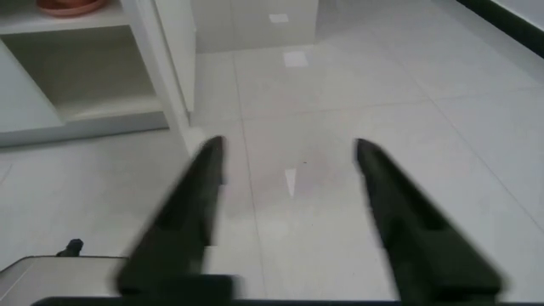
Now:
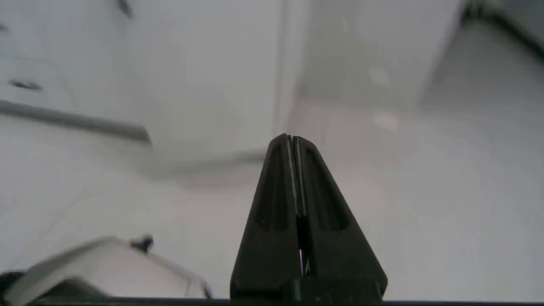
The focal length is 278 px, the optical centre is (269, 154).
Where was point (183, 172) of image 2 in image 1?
[93, 167]
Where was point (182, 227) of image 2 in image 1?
[113, 221]
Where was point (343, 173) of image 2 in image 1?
[263, 114]
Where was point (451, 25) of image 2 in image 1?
out of view
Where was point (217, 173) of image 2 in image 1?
[133, 155]
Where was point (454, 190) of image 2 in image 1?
[361, 99]
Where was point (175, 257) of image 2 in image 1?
[116, 253]
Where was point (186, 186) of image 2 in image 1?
[102, 179]
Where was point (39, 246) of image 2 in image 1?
out of view
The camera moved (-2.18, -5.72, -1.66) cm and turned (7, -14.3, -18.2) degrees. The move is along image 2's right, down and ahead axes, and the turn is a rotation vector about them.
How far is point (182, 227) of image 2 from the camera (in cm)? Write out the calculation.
In image 1: (113, 221)
Lens distortion: small
Corrected for the turn = (113, 221) rotated by (-7, 14.3, 18.2) degrees = (174, 210)
Shift in y = 210 − 227 = -17 px
Pixels from centre = 210 − 154 = 56 px
Depth = (focal length × move down − pixels from centre × move ahead) / shift = (278 × (-5.72) − 56 × (-1.66)) / (-17) = (-1590.16 − (-92.96)) / (-17) = -1497.2 / (-17) = 88.1 cm
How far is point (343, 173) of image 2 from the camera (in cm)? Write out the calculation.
In image 1: (263, 114)
Lens distortion: small
Corrected for the turn = (263, 114) rotated by (-7, 14.3, 18.2) degrees = (340, 158)
Shift in y = 158 − 173 = -15 px
Pixels from centre = 158 − 154 = 4 px
Depth = (focal length × move down − pixels from centre × move ahead) / shift = (278 × (-5.72) − 4 × (-1.66)) / (-15) = (-1590.16 − (-6.64)) / (-15) = -1583.52 / (-15) = 105.6 cm
